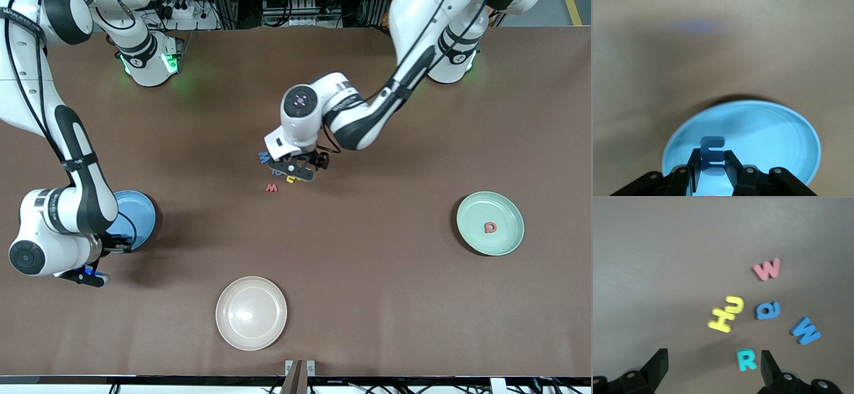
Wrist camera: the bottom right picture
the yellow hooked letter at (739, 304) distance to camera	0.222 metres.
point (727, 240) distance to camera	0.211 metres.
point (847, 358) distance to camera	0.251 metres.
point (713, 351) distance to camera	0.246 metres.
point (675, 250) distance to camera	0.213 metres.
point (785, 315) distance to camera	0.235 metres.
